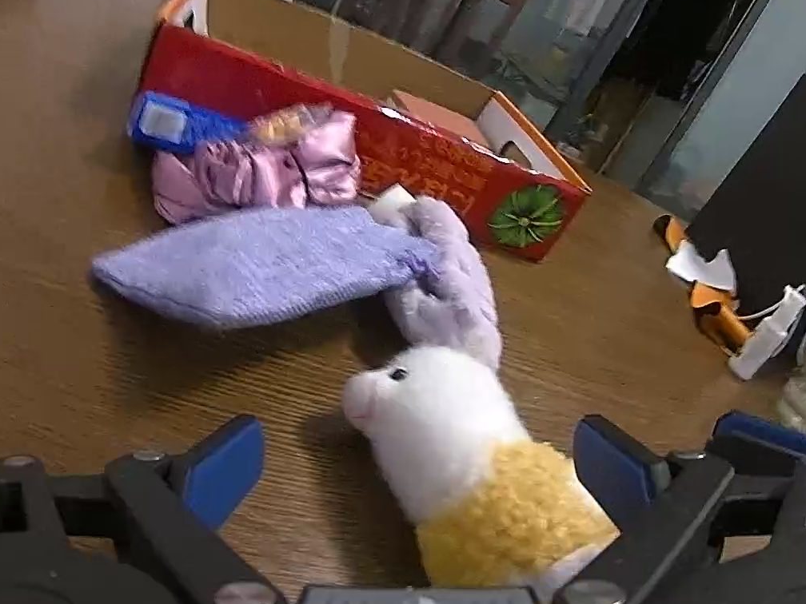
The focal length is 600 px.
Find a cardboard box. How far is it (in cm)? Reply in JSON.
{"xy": [231, 49], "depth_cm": 32.4}
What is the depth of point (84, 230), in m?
0.245
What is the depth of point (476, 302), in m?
0.283
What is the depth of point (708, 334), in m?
0.563
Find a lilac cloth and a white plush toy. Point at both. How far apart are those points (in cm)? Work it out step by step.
Lilac cloth: pixel (245, 268), depth: about 21.2 cm
White plush toy: pixel (497, 506), depth: about 17.5 cm
Offset across the image: about 11.5 cm
Depth offset = 21.2 - 17.5 = 3.7 cm
Distance = sqrt(offset across the image^2 + depth offset^2) = sqrt(11.5^2 + 3.7^2) = 12.1 cm
